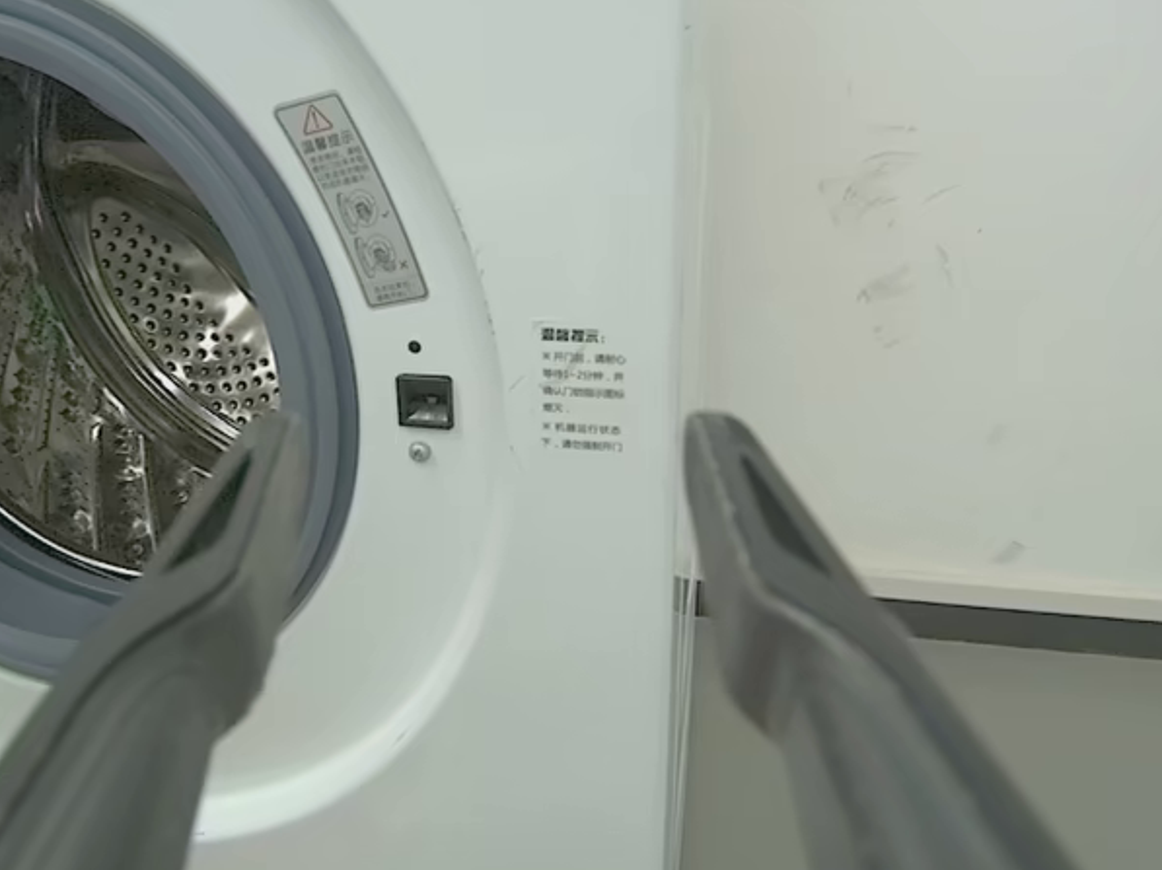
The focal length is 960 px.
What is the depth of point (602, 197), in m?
0.315
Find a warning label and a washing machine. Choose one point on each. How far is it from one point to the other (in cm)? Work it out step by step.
Warning label: pixel (316, 121), depth ≈ 35.0 cm
Washing machine: pixel (57, 59), depth ≈ 36.3 cm
Offset across the image ≈ 10.5 cm
Depth offset = 36.3 - 35.0 = 1.3 cm
Distance = √(offset across the image² + depth offset²) = √(10.5² + 1.3²) = 10.6 cm
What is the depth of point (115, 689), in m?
0.072
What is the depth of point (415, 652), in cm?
42.4
